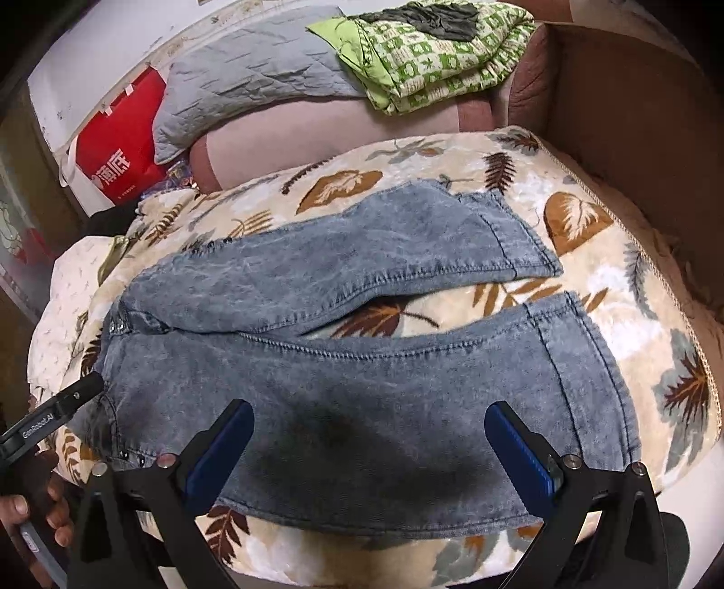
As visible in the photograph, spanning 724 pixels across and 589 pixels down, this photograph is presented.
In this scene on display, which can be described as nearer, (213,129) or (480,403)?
(480,403)

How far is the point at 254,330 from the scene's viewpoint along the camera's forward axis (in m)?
0.241

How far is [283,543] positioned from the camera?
144 mm

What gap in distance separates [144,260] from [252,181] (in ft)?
0.998

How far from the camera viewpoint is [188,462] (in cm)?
6.2

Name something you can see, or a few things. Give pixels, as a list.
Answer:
- brown cardboard box (634, 104)

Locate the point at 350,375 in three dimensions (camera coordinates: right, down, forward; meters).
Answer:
(-0.010, 0.043, 0.198)

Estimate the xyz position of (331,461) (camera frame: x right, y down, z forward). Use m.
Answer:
(-0.022, 0.096, 0.166)

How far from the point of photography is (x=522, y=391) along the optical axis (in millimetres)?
171

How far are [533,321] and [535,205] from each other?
207 mm

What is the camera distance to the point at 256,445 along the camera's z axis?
0.584ft

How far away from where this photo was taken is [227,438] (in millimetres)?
82

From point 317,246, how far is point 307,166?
13.64 inches

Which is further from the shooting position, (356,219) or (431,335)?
(356,219)

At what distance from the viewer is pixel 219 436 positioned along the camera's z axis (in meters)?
0.078

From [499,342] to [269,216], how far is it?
0.382 m

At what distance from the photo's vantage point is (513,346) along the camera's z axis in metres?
0.193

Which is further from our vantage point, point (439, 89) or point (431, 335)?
point (439, 89)
